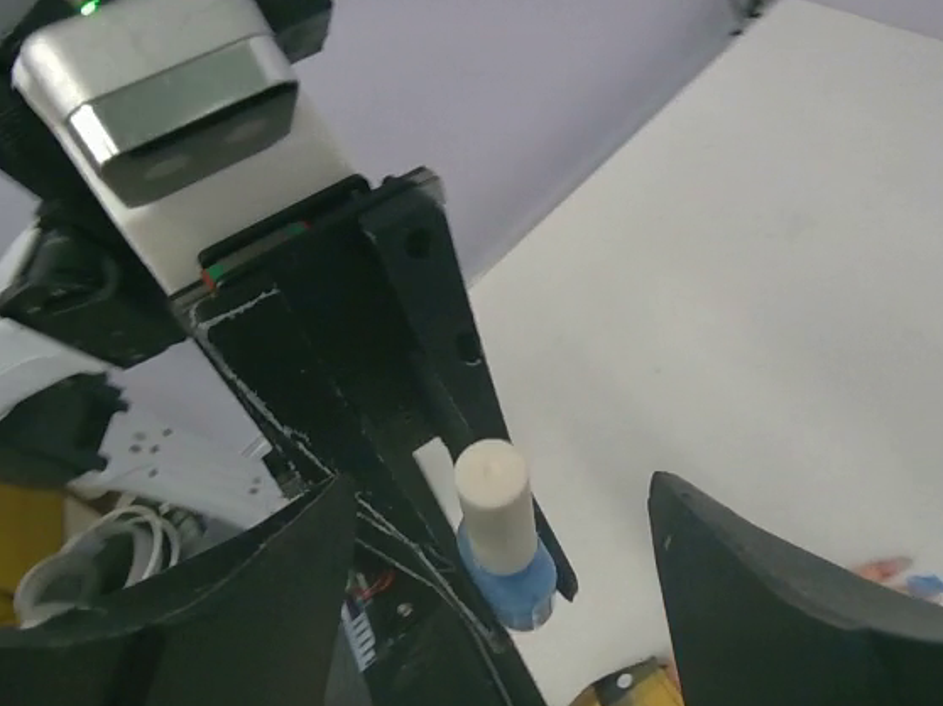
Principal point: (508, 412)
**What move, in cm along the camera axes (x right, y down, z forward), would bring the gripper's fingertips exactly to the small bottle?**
[0.1, 1.9, 1.3]

